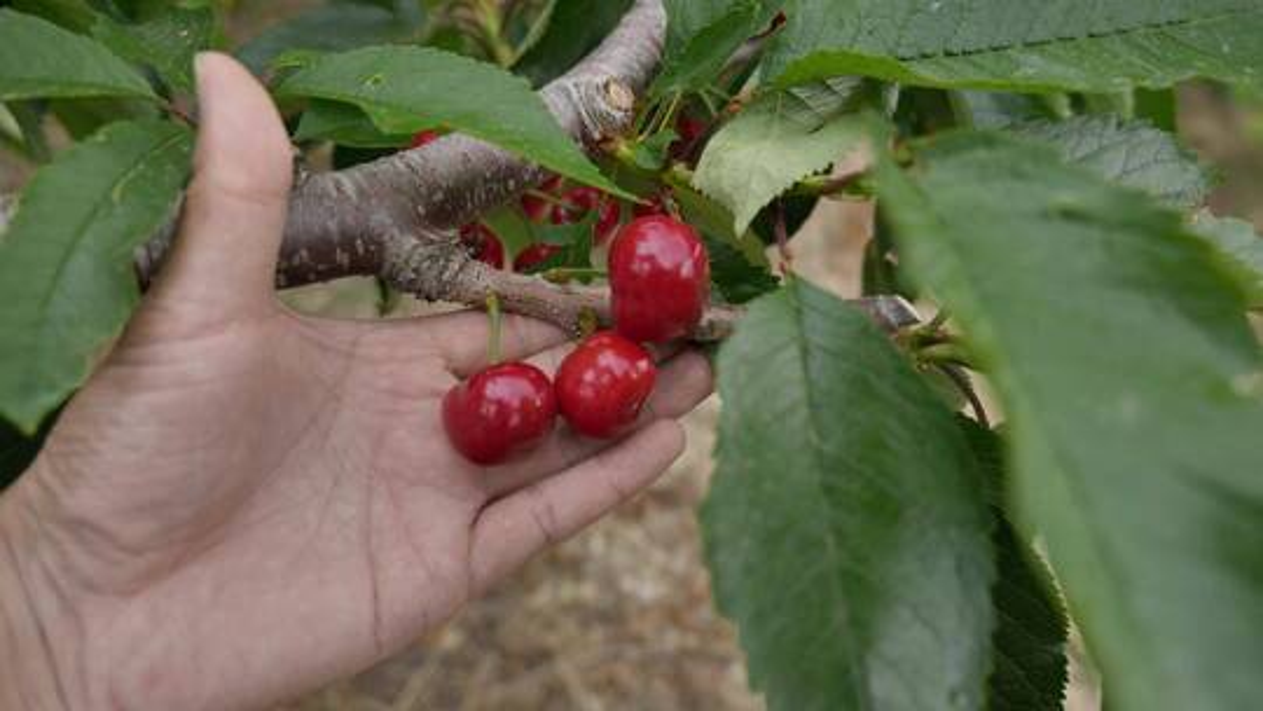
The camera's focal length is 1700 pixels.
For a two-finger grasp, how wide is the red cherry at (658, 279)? 2.1cm.
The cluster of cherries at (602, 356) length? 7.0cm.
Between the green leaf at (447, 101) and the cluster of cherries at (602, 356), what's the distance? 7.2cm.
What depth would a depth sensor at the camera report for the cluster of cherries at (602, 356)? 37.3cm.
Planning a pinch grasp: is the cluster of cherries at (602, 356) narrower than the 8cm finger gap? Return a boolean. True
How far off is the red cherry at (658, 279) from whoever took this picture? 35.8cm.
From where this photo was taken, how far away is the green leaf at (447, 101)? 33.1cm.
